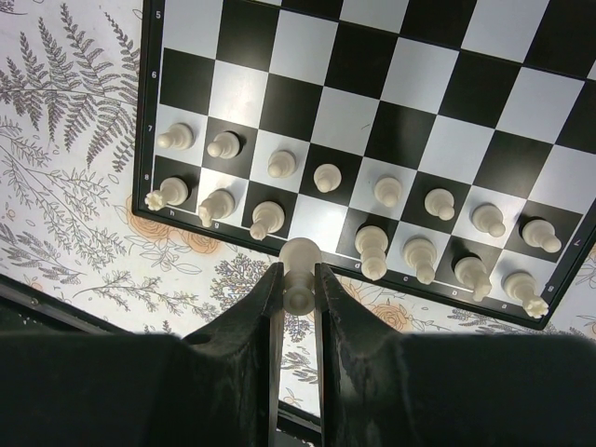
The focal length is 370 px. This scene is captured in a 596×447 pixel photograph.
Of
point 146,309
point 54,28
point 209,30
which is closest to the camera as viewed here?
point 209,30

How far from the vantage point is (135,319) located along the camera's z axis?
30.2 cm

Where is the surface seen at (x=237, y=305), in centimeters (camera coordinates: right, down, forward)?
(-1.7, 2.1, 9.9)

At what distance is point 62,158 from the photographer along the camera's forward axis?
0.261 metres

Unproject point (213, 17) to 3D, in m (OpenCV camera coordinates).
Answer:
(-0.048, -0.114, 0.196)

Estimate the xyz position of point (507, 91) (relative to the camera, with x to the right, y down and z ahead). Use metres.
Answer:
(0.106, -0.070, 0.185)

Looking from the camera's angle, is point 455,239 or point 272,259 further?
point 272,259

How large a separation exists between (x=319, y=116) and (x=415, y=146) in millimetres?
56

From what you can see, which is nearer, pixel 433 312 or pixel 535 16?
pixel 535 16

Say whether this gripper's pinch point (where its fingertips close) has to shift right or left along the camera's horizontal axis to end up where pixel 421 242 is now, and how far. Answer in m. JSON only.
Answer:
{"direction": "right", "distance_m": 0.073}

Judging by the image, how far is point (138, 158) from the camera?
0.233 metres

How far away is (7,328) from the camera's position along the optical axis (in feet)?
1.090

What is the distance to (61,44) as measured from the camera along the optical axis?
23.2cm

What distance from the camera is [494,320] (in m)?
0.249

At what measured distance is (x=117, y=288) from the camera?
0.964 ft

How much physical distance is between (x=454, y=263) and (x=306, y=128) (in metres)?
0.121

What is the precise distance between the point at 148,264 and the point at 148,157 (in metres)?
0.090

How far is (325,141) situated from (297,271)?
93 millimetres

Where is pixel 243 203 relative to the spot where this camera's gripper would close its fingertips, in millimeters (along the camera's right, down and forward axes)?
(-35, -35, 82)

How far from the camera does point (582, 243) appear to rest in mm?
206

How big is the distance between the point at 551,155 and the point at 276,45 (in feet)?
0.522

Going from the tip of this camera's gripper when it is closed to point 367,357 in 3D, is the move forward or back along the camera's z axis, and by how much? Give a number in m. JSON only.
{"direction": "back", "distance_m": 0.107}

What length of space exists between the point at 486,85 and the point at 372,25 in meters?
0.066

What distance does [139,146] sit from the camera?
23.0 centimetres

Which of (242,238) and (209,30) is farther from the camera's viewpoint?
(242,238)

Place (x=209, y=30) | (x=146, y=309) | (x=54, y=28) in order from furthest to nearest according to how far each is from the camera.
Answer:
(x=146, y=309), (x=54, y=28), (x=209, y=30)

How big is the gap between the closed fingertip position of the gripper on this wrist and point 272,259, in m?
0.114
